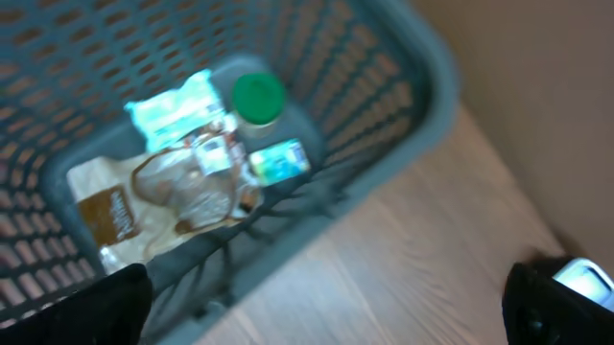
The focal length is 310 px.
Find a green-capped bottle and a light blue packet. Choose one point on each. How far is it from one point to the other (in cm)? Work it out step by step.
Green-capped bottle: at (259, 96), depth ≈ 40.3 cm
Light blue packet: at (173, 109), depth ≈ 43.1 cm
Difference across the image ≈ 12.5 cm
Depth difference = 43.1 − 40.3 = 2.8 cm
Distance = √(difference across the image² + depth difference²) = √(12.5² + 2.8²) = 12.8 cm
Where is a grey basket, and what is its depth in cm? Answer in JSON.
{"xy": [403, 57], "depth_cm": 28.2}
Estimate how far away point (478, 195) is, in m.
0.577
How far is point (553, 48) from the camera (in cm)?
46.0
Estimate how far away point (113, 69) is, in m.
0.353
